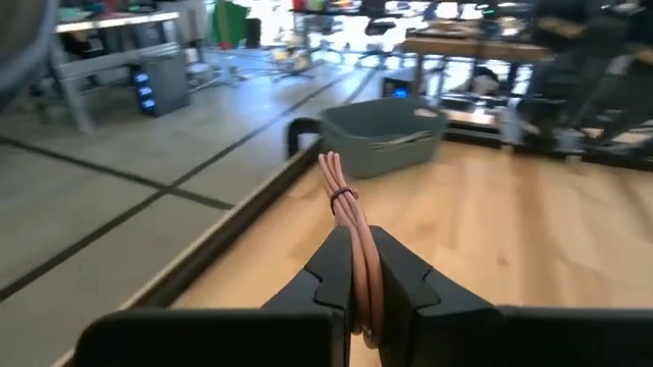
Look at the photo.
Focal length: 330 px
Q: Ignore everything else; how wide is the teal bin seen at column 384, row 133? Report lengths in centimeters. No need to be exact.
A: Around 21 centimeters.
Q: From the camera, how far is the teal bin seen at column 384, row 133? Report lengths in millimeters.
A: Around 669 millimeters.
